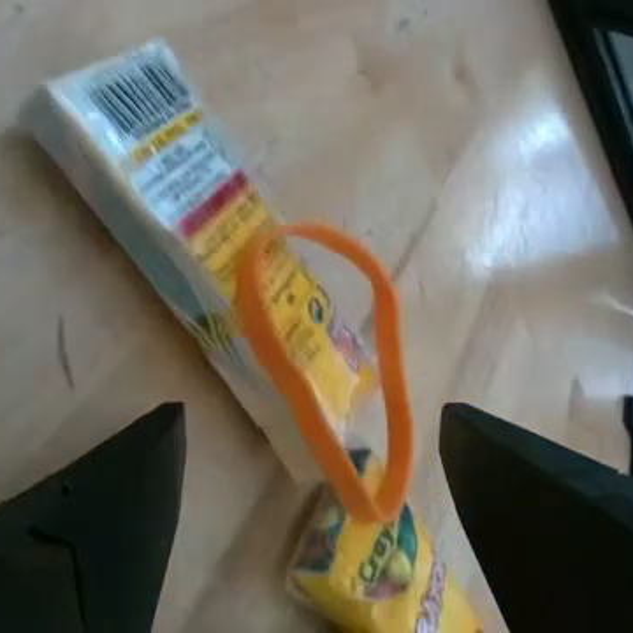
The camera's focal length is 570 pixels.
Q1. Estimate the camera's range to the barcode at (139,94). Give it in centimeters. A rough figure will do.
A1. It's roughly 10 centimeters from the lens.

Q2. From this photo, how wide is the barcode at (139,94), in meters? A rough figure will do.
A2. About 0.01 meters.

